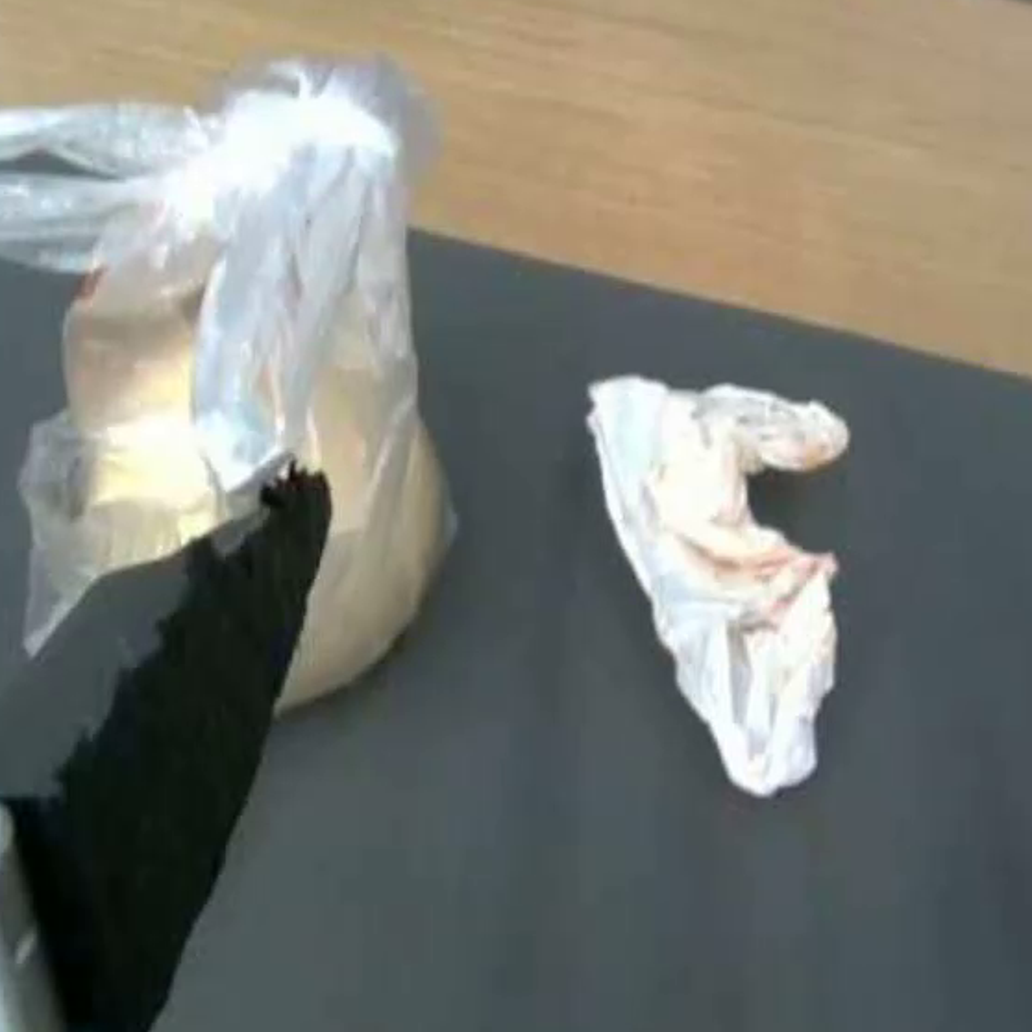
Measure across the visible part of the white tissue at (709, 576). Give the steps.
Physical size ≈ 8.2 cm
Edges: (702, 716), (720, 388)
Size in pixels = sqrt((720 - 702)^2 + (716 - 388)^2) = 328 px
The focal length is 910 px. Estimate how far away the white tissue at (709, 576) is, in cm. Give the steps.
Depth = focal length * physical size / size in pixels = 910 * 8.2 / 328 = 22.7 cm
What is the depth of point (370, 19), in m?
0.369
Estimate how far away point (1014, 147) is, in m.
0.421
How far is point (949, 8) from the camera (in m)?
0.489
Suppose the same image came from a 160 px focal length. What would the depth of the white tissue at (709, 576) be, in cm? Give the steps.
Depth = focal length * physical size / size in pixels = 160 * 8.2 / 328 = 4.0 cm
